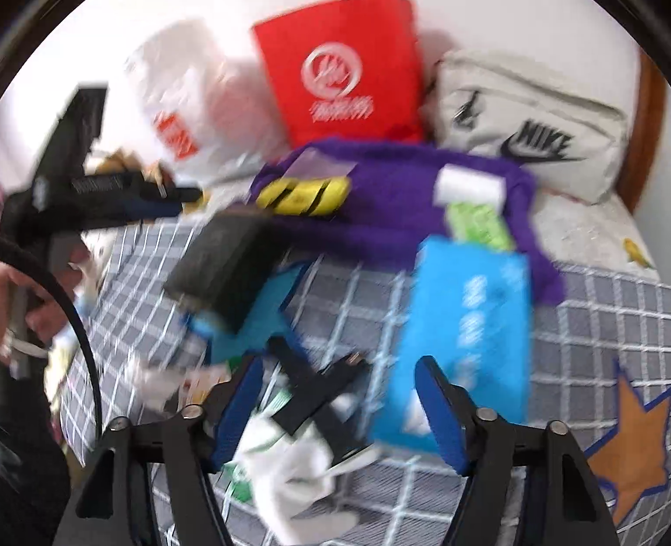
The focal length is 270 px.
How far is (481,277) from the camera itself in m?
0.168

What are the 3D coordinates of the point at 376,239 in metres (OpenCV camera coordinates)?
(0.038, -0.031, 0.243)

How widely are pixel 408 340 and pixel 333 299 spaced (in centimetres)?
10.9

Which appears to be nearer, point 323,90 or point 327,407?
point 327,407

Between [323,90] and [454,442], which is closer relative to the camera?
[454,442]

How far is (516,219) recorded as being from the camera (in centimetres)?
23.6

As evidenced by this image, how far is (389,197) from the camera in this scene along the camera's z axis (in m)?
0.330

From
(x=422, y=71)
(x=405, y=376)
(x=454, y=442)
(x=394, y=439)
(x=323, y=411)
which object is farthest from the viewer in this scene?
(x=422, y=71)

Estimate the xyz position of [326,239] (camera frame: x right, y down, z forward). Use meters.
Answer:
(-0.009, -0.033, 0.268)

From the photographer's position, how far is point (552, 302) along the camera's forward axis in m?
0.194

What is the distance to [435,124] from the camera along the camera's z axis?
35.5 cm

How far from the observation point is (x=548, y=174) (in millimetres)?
277

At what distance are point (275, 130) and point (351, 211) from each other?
259 mm

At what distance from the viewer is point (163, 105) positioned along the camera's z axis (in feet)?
1.022

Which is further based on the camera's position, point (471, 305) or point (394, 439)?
point (471, 305)

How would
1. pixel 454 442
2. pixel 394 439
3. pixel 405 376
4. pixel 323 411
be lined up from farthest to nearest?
pixel 323 411 → pixel 405 376 → pixel 394 439 → pixel 454 442

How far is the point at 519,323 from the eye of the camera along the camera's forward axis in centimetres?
14.3

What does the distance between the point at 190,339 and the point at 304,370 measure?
5.77 inches

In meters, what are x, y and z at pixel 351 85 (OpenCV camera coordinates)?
(0.023, -0.270, 0.319)

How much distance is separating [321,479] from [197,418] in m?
0.116

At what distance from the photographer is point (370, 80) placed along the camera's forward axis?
305 millimetres

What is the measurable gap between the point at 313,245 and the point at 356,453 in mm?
203

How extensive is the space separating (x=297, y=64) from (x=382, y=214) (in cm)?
26.9
